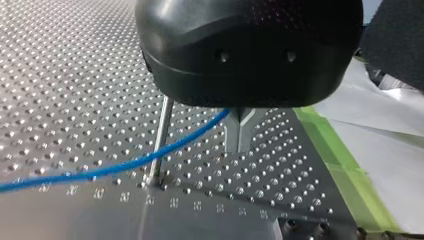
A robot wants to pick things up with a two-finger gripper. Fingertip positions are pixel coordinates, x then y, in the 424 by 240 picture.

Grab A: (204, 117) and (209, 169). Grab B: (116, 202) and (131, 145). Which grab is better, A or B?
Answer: A

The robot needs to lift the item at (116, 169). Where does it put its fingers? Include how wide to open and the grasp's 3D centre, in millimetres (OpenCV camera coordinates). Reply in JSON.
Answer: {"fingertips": [[114, 165], [211, 177]], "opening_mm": 81, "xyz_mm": [-42, 35, 254]}

